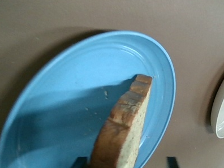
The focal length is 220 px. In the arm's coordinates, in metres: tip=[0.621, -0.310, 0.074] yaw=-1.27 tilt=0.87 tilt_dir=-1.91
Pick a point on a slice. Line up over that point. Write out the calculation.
Slice: at (122, 133)
Spot straight below the gripper: (121, 162)
Gap right in the image ≈ -0.001 m
Gap up in the image ≈ 0.035 m
Image right, in the arm's axes = (cos(yaw), sin(yaw)) = (cos(-1.27), sin(-1.27)) = (0.296, -0.955)
Image up, in the arm's axes = (-sin(yaw), cos(yaw)) = (0.955, 0.296)
Move = gap right × image right + gap up × image up = -0.001 × (0.296, -0.955) + 0.035 × (0.955, 0.296) = (0.033, 0.011) m
Goal = tip + move = (0.621, -0.310) + (0.033, 0.011) = (0.654, -0.299) m
Length of the move = √(0.033² + 0.011²) = 0.035 m
Lined up to begin with (within 0.02 m)? 0.035 ≥ 0.02, so no
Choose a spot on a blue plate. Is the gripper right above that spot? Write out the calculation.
Blue plate: at (60, 115)
Spot straight below the gripper: (121, 162)
Gap right in the image ≈ -0.014 m
Gap up in the image ≈ 0.014 m
Image right, in the arm's axes = (cos(yaw), sin(yaw)) = (cos(-1.27), sin(-1.27)) = (0.296, -0.955)
Image up, in the arm's axes = (-sin(yaw), cos(yaw)) = (0.955, 0.296)
Move = gap right × image right + gap up × image up = -0.014 × (0.296, -0.955) + 0.014 × (0.955, 0.296) = (0.009, 0.018) m
Goal = tip + move = (0.621, -0.310) + (0.009, 0.018) = (0.630, -0.292) m
Length of the move = √(0.009² + 0.018²) = 0.02012 m
Lined up (within 0.02 m)? 0.02012 ≥ 0.02, so no
